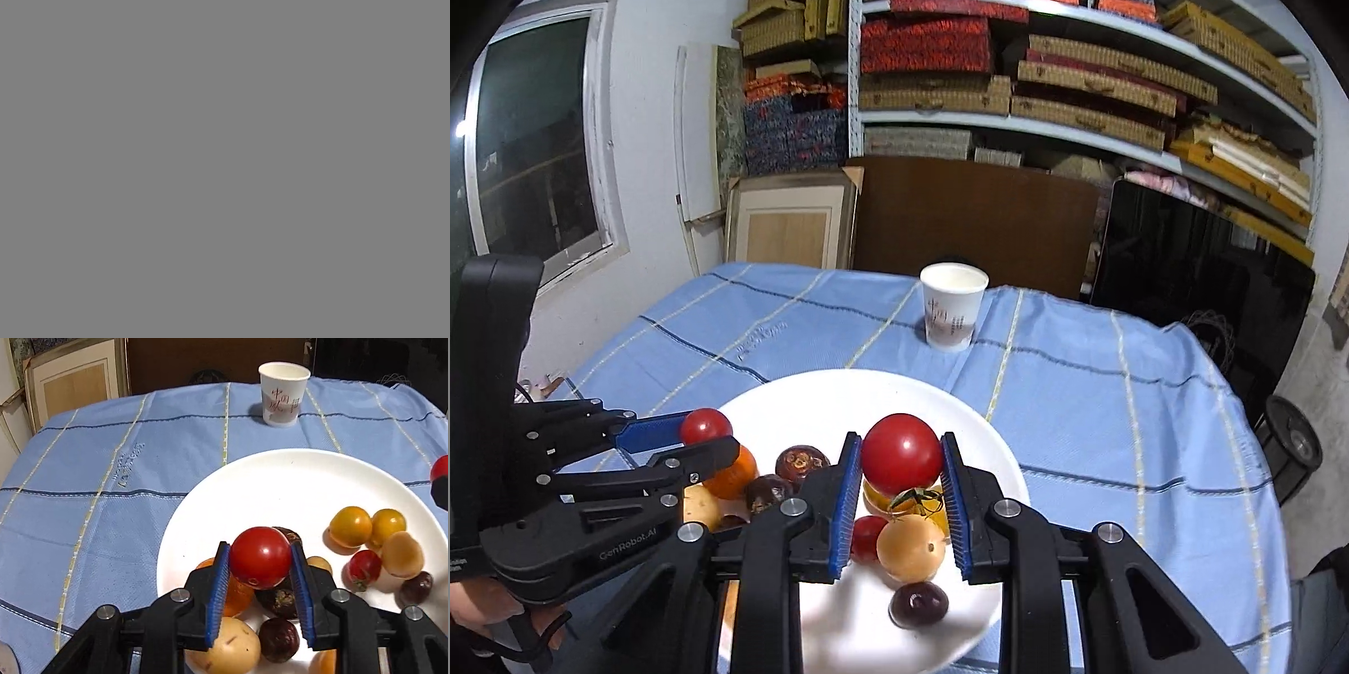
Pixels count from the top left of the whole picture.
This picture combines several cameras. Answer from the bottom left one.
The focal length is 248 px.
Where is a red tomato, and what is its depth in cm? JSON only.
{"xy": [261, 557], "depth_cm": 10.8}
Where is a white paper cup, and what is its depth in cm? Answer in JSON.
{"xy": [282, 393], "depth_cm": 31.6}
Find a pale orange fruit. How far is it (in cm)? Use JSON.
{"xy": [402, 555], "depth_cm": 16.1}
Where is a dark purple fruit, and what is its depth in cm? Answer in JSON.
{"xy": [417, 588], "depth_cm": 15.8}
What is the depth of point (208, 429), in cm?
35.1
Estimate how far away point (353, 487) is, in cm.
25.7
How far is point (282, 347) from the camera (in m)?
1.020
